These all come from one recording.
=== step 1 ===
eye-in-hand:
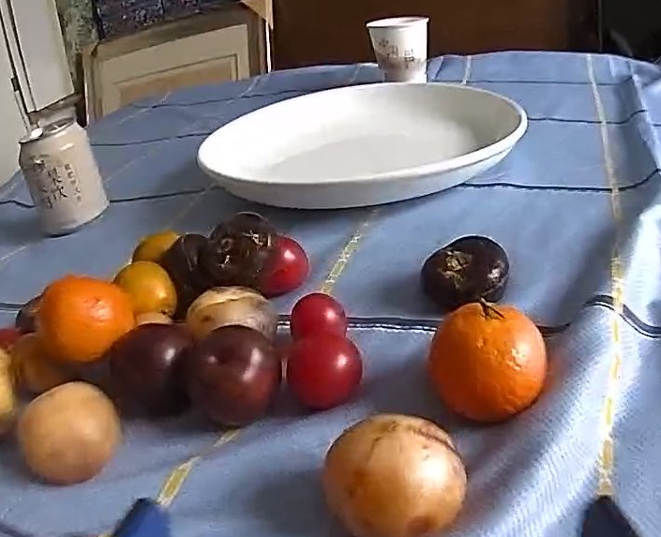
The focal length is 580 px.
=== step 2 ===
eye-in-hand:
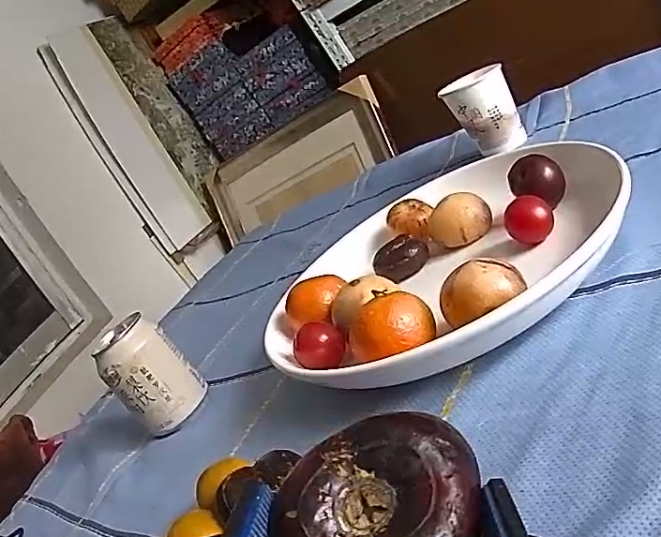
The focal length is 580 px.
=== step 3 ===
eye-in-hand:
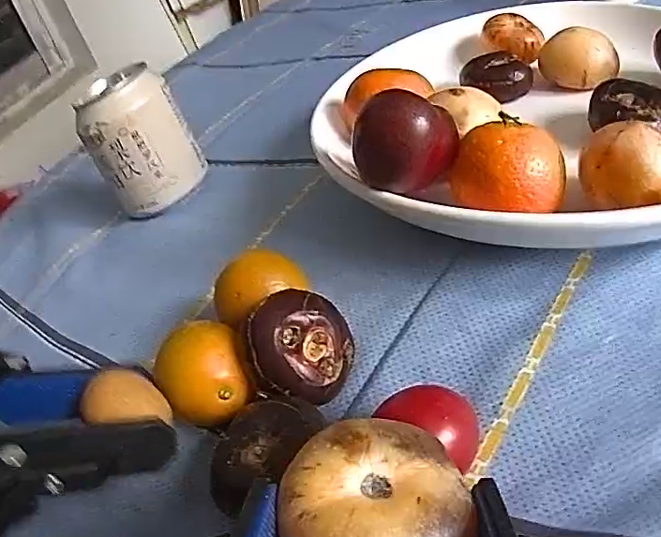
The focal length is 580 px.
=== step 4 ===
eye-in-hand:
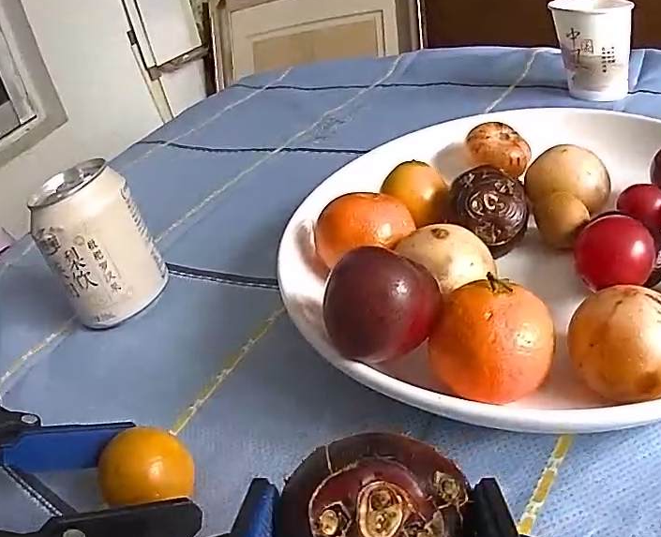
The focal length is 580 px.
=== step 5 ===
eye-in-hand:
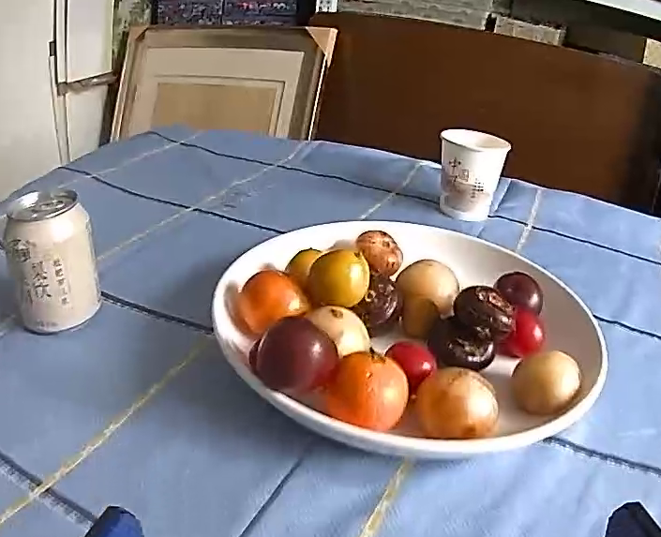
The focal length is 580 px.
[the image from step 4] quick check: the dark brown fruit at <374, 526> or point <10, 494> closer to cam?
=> the dark brown fruit at <374, 526>
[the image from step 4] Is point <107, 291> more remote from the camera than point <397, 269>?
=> yes
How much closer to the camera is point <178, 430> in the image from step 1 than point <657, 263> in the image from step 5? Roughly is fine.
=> 0.32 m
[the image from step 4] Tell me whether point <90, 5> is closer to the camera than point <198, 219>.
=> no
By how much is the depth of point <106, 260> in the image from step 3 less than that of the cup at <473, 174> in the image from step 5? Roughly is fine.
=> 0.22 m
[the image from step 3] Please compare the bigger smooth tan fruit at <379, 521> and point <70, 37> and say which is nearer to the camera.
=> the bigger smooth tan fruit at <379, 521>
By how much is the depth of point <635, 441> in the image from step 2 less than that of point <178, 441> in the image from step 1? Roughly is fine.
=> 0.04 m
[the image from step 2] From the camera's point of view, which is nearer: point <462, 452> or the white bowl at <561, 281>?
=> point <462, 452>
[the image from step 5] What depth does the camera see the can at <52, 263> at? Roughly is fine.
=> 0.35 m
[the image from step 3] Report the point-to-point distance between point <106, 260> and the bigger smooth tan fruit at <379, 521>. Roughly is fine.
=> 0.30 m
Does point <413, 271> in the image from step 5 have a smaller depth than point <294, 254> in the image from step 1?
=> no
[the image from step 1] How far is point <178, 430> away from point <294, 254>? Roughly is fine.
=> 0.11 m
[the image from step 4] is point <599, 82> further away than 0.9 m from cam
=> no
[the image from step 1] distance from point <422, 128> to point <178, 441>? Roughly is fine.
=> 0.37 m
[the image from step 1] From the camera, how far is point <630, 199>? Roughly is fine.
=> 0.34 m
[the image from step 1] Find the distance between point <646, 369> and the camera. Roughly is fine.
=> 0.21 m
